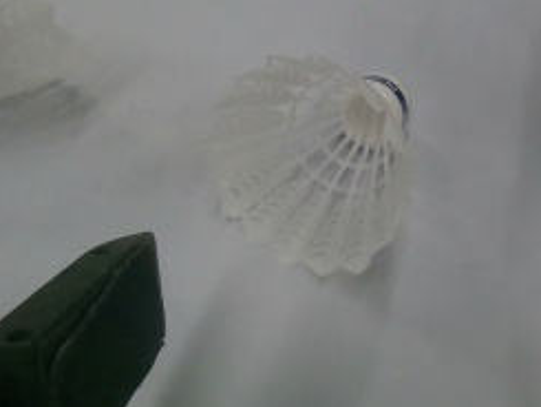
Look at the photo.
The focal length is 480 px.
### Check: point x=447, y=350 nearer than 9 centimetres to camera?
no

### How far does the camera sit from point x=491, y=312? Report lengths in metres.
about 0.150 metres

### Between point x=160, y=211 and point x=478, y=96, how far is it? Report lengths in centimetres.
about 15.3 centimetres

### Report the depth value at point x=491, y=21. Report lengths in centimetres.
about 25.4 centimetres

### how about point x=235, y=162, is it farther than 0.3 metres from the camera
no

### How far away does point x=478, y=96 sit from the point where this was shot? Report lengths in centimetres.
about 21.5 centimetres

